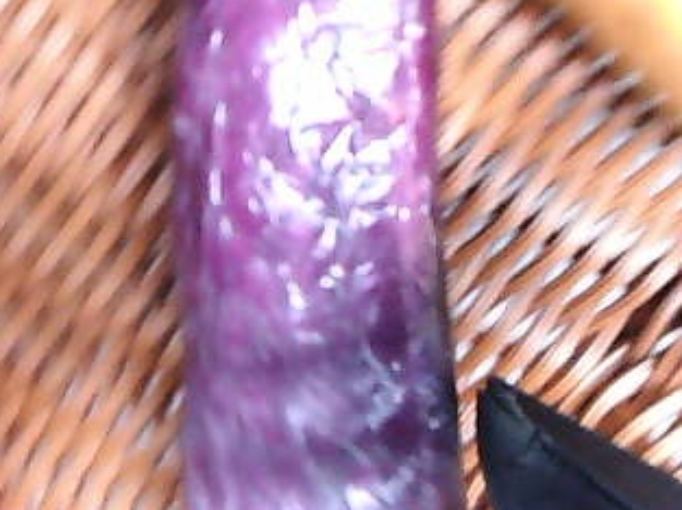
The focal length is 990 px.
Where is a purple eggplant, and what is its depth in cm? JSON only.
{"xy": [319, 434], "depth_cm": 10.0}
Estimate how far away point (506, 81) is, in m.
0.13
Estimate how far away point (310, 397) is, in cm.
10.1
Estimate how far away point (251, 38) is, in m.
0.10
